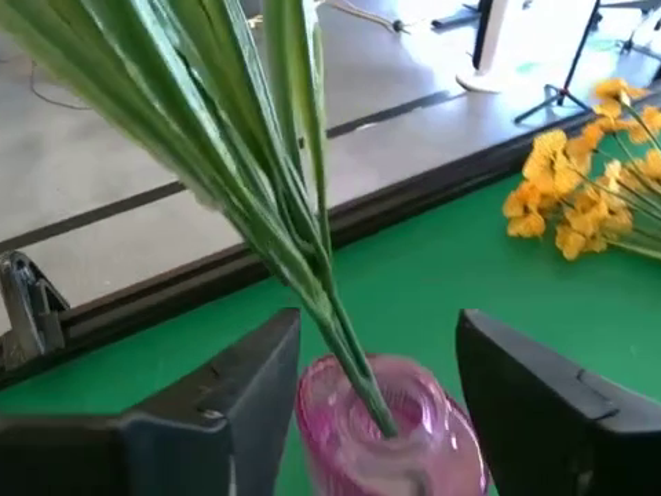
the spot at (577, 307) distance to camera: 0.25m.
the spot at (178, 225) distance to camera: 1.51m.
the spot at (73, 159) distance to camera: 1.80m.
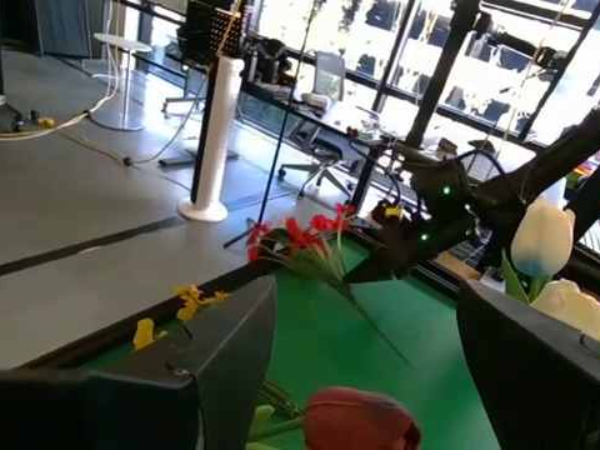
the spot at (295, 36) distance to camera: 3.50m.
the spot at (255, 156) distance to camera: 3.83m.
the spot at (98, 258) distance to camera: 1.94m.
